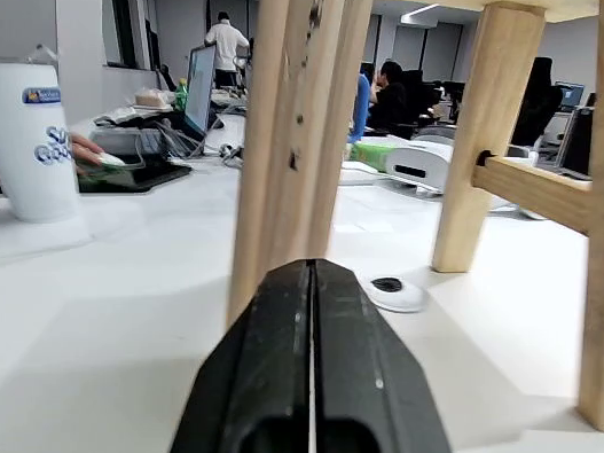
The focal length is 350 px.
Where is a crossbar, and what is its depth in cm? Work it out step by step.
Position in the image: (535, 186)
Endpoints: (527, 211), (544, 170)
Span in the image = sqrt((544 - 527)^2 + (211 - 170)^2) = 44 px
Physical span: about 2.7 cm
Depth = focal length * physical span / span in the image = 350 * 2.7 / 44 = 21.5 cm
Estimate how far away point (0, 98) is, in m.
0.343
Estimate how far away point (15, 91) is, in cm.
34.6
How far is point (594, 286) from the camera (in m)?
0.176
